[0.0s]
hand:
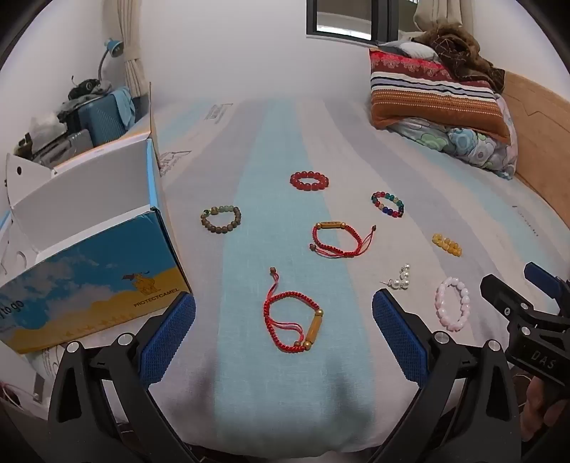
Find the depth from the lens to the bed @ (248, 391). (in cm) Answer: Roughly 14.9 cm
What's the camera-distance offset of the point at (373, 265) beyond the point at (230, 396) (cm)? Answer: Roughly 10.7 cm
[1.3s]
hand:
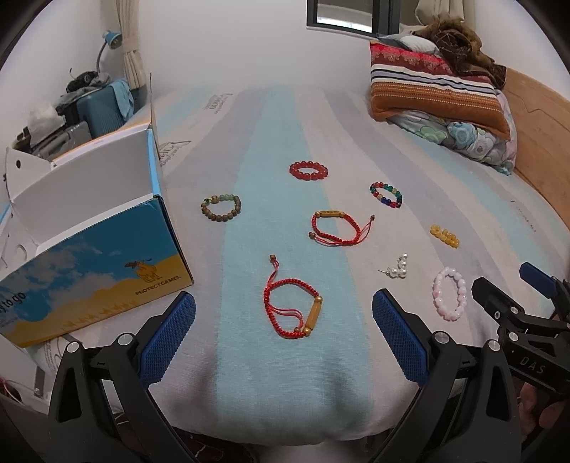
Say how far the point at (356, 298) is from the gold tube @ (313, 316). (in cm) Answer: Roughly 5.2 cm
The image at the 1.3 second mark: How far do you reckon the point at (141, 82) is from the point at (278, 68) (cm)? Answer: Roughly 79.3 cm
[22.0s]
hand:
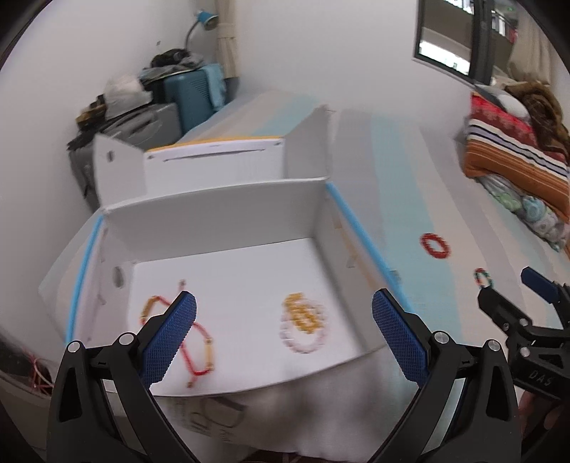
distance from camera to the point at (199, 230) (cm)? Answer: Roughly 30.7 cm
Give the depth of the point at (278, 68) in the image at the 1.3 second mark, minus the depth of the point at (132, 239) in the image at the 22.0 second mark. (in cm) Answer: 66.8 cm
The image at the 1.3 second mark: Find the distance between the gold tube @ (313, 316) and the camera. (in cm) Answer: Roughly 19.8 cm
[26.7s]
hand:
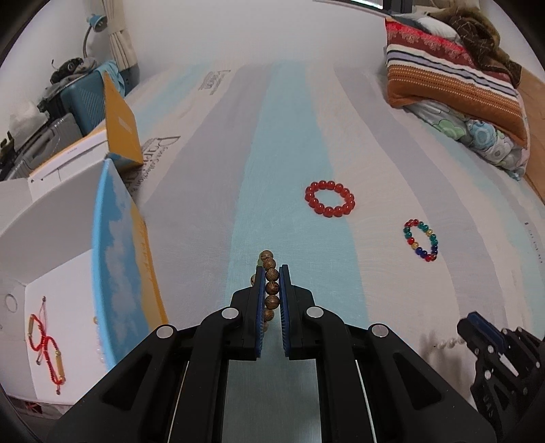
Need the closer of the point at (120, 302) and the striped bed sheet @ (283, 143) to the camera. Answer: The point at (120, 302)
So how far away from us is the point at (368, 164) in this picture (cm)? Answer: Roughly 36.0 cm
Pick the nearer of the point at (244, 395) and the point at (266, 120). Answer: The point at (244, 395)
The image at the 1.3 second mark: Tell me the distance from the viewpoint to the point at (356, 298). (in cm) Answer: Roughly 21.5 cm
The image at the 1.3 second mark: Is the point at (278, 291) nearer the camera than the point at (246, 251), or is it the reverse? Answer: The point at (278, 291)
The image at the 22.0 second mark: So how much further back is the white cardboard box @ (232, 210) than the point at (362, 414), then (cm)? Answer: Roughly 11.4 cm
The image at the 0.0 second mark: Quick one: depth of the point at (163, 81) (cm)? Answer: Roughly 91.4 cm
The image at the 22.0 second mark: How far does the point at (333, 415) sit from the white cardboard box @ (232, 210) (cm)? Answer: Roughly 30.3 cm
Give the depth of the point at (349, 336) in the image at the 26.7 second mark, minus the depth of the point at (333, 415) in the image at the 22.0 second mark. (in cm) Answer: -12.6 cm
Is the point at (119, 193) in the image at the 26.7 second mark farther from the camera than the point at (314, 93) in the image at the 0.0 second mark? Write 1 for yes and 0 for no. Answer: 0
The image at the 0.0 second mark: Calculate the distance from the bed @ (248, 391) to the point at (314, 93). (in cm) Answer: Roughly 130.9 cm
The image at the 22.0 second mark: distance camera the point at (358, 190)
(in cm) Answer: Roughly 51.7 cm
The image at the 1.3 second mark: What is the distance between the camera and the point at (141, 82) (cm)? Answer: Roughly 81.4 cm
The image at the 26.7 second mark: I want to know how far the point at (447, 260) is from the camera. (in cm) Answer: Roughly 22.0 cm
